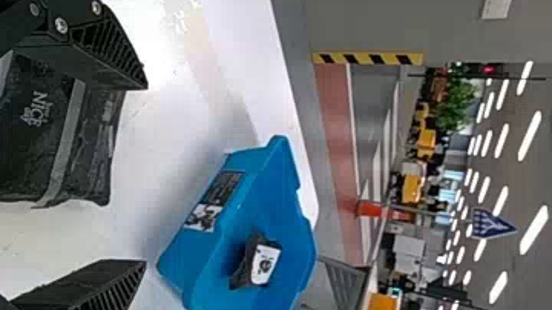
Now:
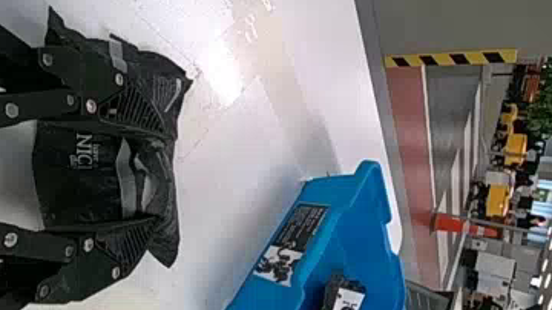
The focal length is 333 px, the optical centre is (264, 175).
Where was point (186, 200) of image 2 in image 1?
[126, 160]
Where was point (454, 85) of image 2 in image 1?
[375, 83]
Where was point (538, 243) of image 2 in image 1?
[444, 225]
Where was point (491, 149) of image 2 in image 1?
[407, 143]
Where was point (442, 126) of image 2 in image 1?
[364, 120]
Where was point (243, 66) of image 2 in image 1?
[173, 53]
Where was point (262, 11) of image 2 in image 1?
[190, 8]
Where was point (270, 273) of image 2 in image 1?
[198, 224]
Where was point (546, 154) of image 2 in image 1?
[450, 147]
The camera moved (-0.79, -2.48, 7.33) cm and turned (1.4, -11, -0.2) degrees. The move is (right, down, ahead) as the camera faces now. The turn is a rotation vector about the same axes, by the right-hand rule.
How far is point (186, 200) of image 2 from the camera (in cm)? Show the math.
Match in image 1: (126, 160)
Lens distortion: small
With the camera's turn undone = (126, 160) rotated by (-1.4, 11, 0.2) degrees = (196, 168)
Parallax in y = 168 - 200 = -32 px
Pixels from centre = 168 - 175 = -7 px
Depth = (focal length * move down - pixels from centre * move ahead) / parallax = (333 * (-2.48) - (-7) * 7.33) / (-32) = (-825.84 - (-51.31)) / (-32) = -774.53 / (-32) = 24.2 cm
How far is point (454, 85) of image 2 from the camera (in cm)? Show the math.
Match in image 1: (375, 83)
Lens distortion: small
With the camera's turn undone = (375, 83) rotated by (-1.4, 11, 0.2) degrees = (451, 85)
Parallax in x = 451 - 454 = -3 px, too small to triangulate
Estimated depth: about 443.1 cm
